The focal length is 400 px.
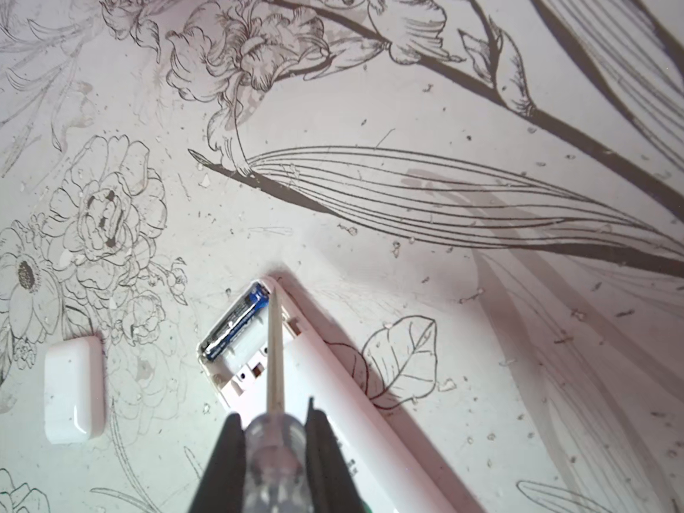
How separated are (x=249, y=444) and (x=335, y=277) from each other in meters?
0.106

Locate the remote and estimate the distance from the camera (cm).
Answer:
(372, 439), 15.9 cm

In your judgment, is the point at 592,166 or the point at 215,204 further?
the point at 215,204

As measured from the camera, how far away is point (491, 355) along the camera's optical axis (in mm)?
166

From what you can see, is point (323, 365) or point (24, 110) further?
point (24, 110)

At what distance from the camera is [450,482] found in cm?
16.7

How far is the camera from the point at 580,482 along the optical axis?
0.511ft

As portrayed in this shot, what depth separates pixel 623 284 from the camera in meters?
0.156

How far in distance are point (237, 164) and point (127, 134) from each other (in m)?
0.092

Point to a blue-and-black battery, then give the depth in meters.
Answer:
(234, 323), 0.185 meters

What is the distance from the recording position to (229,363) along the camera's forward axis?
0.194 meters

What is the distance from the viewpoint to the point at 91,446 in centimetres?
22.1

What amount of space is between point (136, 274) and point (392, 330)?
15.0cm

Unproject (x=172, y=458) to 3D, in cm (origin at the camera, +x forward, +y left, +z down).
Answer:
(20.4, 8.8, 9.7)

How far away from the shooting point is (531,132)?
16.7 cm

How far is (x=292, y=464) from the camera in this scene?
0.079 meters

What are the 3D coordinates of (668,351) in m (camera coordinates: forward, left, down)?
(0.151, -0.102, 0.027)

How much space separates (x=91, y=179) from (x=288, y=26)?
6.34 inches

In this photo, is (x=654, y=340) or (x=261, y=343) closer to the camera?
(x=654, y=340)
